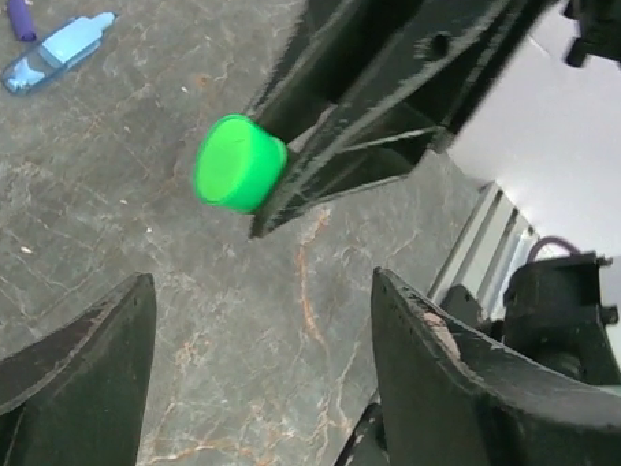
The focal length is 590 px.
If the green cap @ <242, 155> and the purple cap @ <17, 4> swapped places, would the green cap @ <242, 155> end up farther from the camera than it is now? Yes
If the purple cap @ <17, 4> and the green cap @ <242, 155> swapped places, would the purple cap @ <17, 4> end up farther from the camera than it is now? No
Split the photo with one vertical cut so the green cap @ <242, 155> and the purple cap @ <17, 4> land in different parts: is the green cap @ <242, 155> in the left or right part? Right
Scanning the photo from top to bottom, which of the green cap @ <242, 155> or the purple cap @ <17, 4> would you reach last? The green cap
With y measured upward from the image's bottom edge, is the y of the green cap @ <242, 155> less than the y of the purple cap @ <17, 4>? Yes
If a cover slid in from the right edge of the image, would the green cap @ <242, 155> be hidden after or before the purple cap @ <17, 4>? Before
